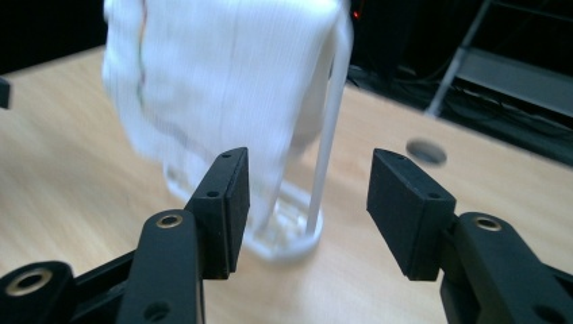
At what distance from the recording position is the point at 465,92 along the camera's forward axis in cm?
178.7

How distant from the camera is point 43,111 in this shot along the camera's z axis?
378mm

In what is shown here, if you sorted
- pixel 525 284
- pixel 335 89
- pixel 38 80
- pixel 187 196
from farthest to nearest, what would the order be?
pixel 38 80, pixel 187 196, pixel 335 89, pixel 525 284

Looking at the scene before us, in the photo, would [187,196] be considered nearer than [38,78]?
Yes

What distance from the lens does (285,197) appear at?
277 mm

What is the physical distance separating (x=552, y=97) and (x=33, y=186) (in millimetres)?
1729

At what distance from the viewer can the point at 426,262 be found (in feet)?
0.254

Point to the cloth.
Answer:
[223, 81]

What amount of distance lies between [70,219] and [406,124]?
0.401m

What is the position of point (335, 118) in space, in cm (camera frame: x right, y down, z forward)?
(2.7, -2.4, 16.0)

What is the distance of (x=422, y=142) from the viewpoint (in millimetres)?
380

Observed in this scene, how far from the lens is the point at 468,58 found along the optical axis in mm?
1375

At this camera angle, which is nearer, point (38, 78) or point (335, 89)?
point (335, 89)

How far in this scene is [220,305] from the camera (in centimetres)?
21.7

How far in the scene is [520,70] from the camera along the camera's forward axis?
1275 millimetres

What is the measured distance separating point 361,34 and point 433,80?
0.530m

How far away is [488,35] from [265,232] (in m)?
1.763

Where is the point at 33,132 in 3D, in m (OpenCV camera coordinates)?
(-0.300, -0.034, 0.346)
